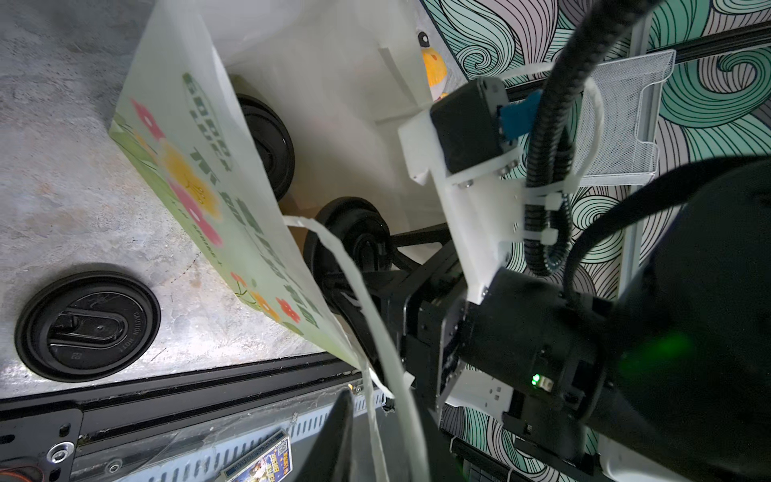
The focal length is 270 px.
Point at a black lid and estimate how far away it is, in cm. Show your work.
Position in the image: (89, 323)
Edge pixels: (74, 274), (100, 377)
Apparent size = sqrt((100 - 74)**2 + (377 - 274)**2) = 106 px
Actual size ~ 8.6 cm
Distance = focal length * actual size / apparent size = 270 * 8.6 / 106 = 21.9 cm
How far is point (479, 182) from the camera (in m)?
0.127
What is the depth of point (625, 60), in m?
0.632
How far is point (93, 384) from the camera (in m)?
0.253
